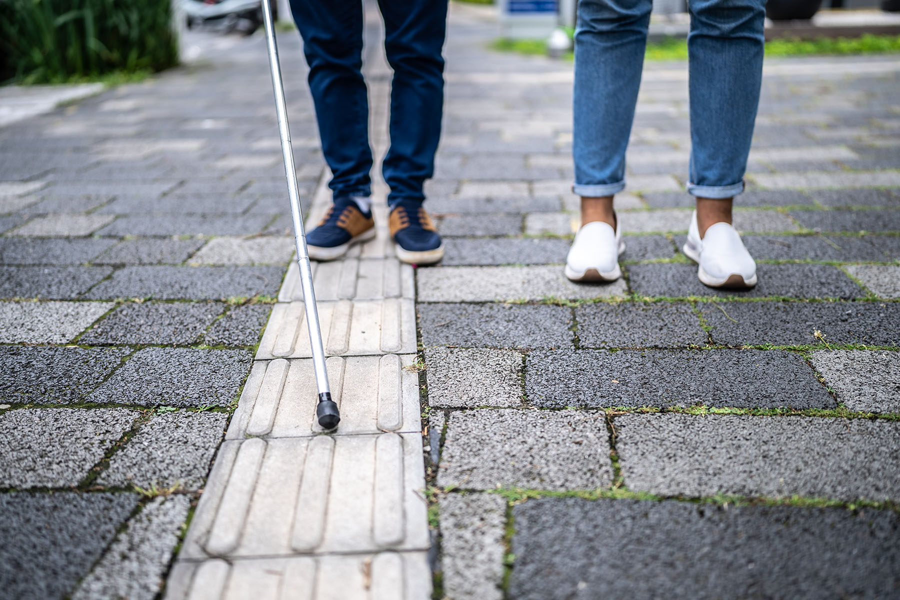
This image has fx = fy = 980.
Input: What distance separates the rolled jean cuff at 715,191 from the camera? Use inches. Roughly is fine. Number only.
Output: 73
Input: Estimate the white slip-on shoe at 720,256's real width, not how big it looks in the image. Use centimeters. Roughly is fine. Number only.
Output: 11
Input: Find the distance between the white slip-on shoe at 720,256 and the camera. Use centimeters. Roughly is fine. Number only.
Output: 181
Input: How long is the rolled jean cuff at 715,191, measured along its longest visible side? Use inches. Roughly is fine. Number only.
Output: 4
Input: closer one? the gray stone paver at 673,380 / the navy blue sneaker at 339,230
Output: gray stone paver
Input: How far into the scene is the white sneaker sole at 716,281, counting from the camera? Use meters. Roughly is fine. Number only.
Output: 1.81
